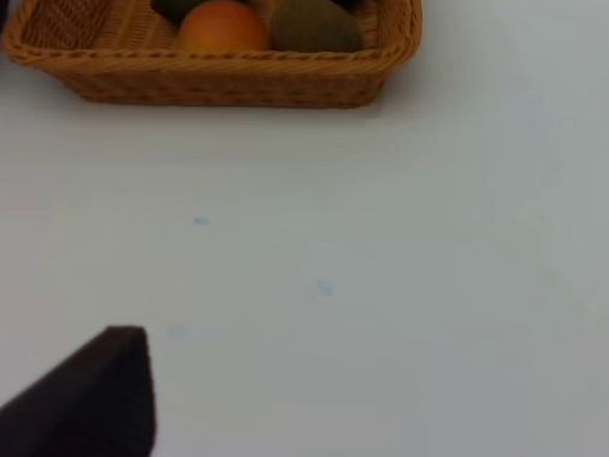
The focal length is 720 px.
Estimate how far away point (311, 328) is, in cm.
38.2
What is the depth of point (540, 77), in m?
0.525
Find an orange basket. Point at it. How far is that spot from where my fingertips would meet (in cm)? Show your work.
Where the fingertips would meet: at (401, 359), depth: about 12.0 cm
Orange basket: at (220, 78), depth: about 46.5 cm
Forward = object depth - fingertip depth = 46.5 - 12.0 = 34.5 cm
Right of the fingertips: about -10.2 cm
Down from the fingertips: about -9.1 cm
Straight-line distance = sqrt(forward^2 + right^2 + down^2) = sqrt(34.5^2 + (-10.2)^2 + (-9.1)^2) = 37.1 cm
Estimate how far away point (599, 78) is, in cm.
52.3
